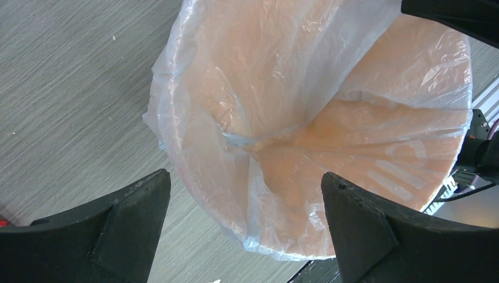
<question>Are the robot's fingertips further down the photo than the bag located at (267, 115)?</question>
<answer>Yes.</answer>
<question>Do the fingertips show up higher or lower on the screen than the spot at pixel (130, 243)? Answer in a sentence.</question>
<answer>The fingertips are higher in the 2D image.</answer>
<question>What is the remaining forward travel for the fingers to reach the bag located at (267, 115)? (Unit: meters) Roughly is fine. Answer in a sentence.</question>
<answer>The forward offset of the bag located at (267, 115) from the gripper's fingertips along the gripper's pointing direction is 0.18 meters.</answer>
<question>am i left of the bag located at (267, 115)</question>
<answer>yes</answer>
